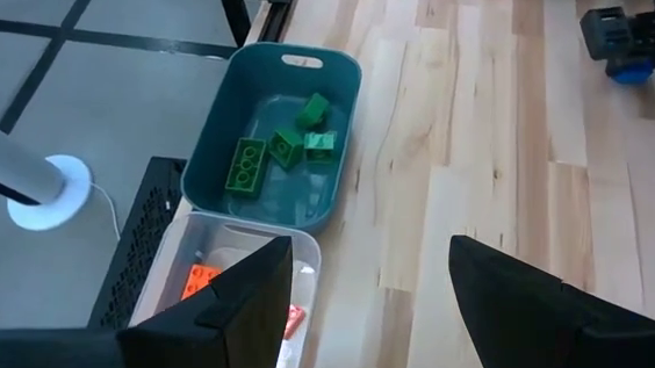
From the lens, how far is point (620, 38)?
392 millimetres

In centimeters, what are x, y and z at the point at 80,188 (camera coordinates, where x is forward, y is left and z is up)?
(140.3, 91.4, -1.8)

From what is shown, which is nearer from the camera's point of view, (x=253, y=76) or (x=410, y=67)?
(x=253, y=76)

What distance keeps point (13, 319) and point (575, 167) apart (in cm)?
161.3

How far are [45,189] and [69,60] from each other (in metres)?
0.73

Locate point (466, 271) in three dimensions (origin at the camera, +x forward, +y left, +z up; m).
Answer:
(0.094, -0.035, -0.022)

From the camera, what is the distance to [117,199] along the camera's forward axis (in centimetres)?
140.8

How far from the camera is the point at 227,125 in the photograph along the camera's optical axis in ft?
1.37

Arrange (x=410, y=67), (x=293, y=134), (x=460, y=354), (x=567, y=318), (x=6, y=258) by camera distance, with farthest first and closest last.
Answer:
(x=6, y=258)
(x=410, y=67)
(x=293, y=134)
(x=460, y=354)
(x=567, y=318)

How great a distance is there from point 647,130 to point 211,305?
553mm

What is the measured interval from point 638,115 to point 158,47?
1.81m

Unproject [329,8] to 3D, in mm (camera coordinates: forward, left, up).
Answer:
(553, -3, 257)

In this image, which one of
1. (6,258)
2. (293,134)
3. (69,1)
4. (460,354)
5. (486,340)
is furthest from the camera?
(69,1)

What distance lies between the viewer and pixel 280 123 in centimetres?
46.6

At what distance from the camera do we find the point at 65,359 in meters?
0.04

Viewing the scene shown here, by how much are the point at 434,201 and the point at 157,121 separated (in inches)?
56.12

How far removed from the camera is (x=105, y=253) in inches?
51.71

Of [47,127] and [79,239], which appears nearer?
[79,239]

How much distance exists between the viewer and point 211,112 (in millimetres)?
390

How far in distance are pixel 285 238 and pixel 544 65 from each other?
51.2 centimetres

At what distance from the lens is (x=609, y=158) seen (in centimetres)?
42.4

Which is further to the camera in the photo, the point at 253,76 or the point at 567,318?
the point at 253,76

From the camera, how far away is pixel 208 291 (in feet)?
0.23
